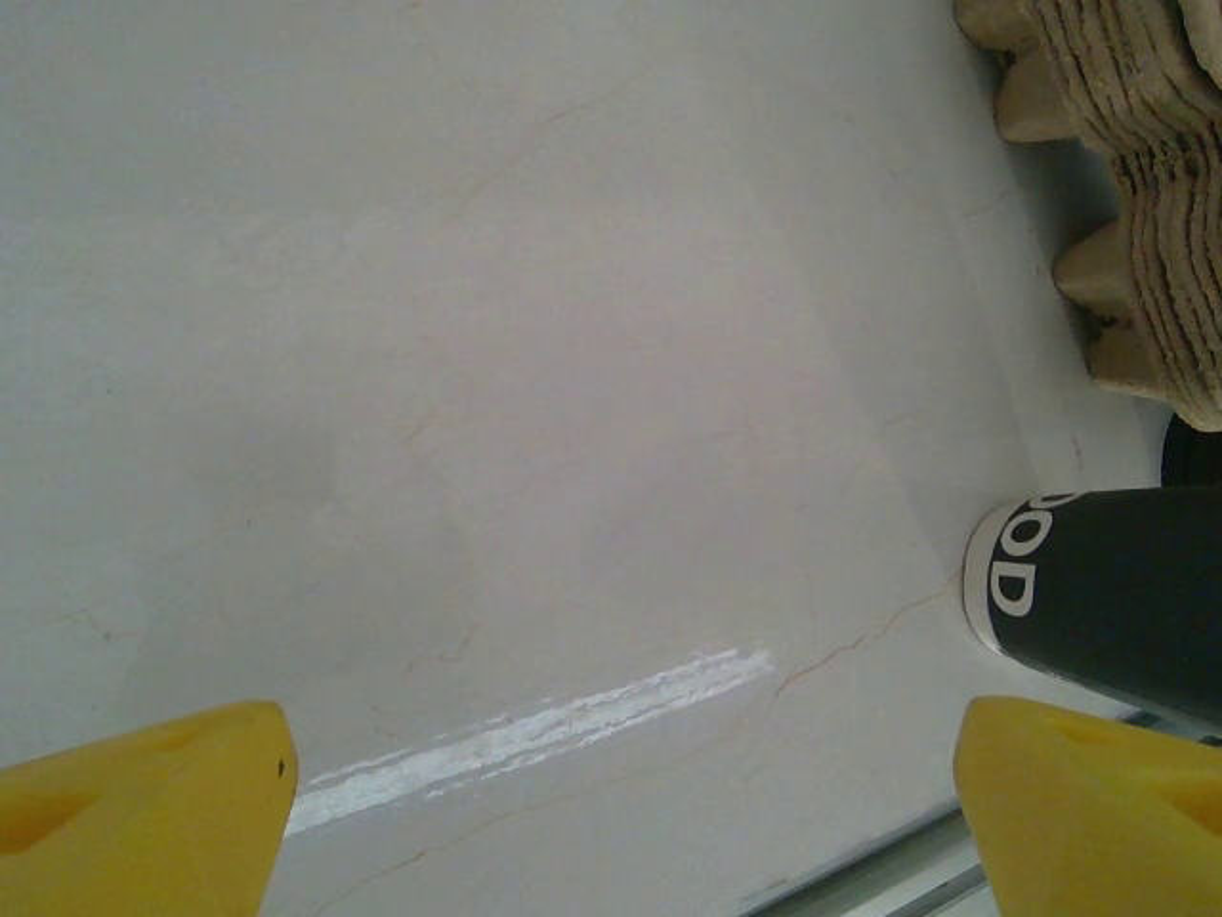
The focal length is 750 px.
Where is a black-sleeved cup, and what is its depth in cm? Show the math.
Location: (1089, 587)
Opposite edges: (1093, 493), (1093, 688)
Size in pixels = 688 - 493 = 195 px
True size ≈ 6.4 cm
Depth = focal length × true size / size in pixels = 750 × 6.4 / 195 = 24.6 cm
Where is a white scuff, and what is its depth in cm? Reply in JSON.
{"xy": [499, 749], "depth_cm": 20.7}
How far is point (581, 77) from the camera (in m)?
0.220
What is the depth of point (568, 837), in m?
0.215
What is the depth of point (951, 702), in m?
0.279
